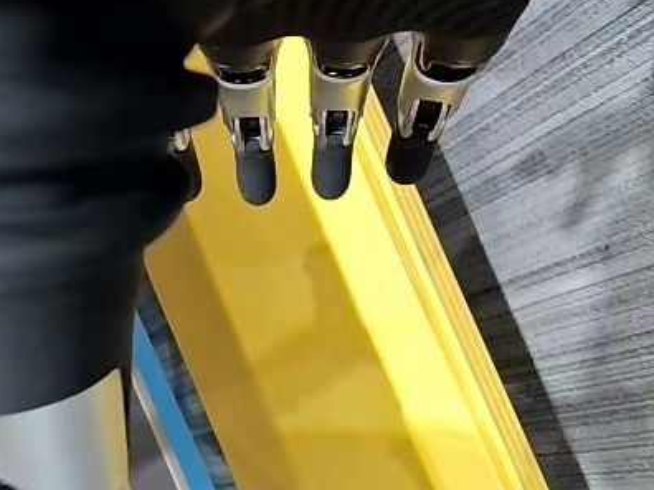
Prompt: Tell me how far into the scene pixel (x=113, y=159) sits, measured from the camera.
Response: Looks like 53 mm.

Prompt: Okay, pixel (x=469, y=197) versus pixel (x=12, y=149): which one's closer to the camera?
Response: The closer one is pixel (x=12, y=149).

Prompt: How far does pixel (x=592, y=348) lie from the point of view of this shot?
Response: Roughly 623 mm from the viewpoint.

